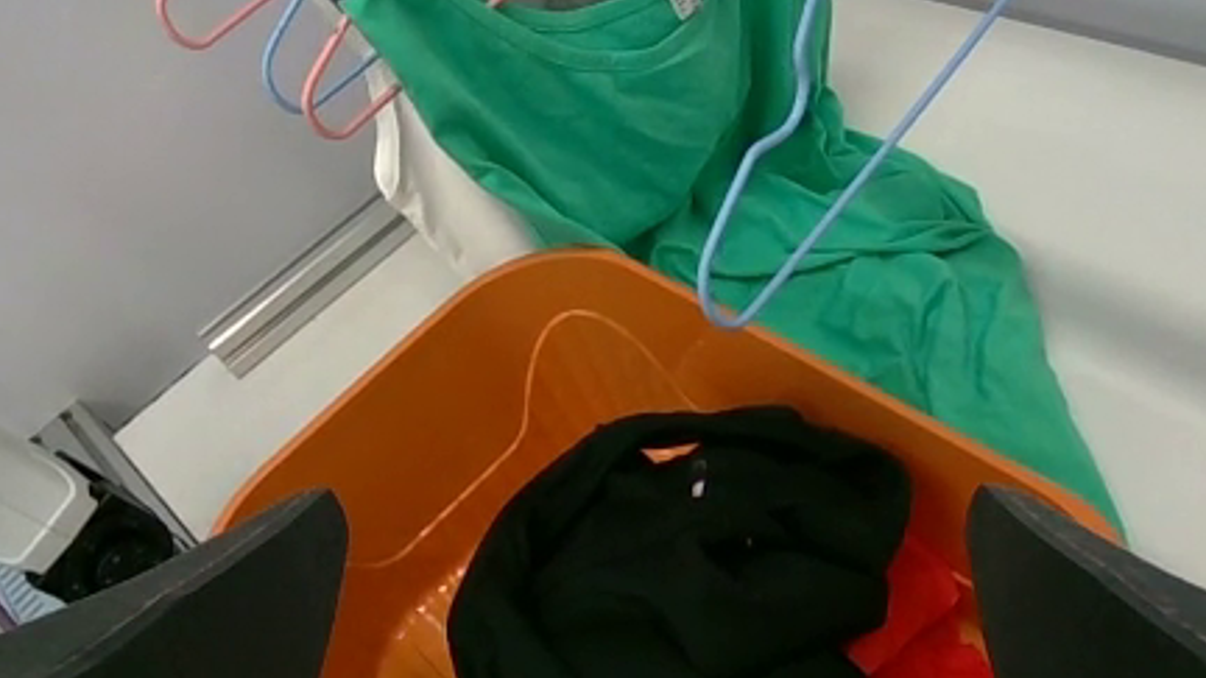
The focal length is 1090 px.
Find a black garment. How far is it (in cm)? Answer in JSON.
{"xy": [654, 620], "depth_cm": 39.3}
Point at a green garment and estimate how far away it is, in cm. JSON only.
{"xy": [607, 118], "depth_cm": 58.3}
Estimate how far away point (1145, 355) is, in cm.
62.9
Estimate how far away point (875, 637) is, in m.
0.443
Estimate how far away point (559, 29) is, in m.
0.555
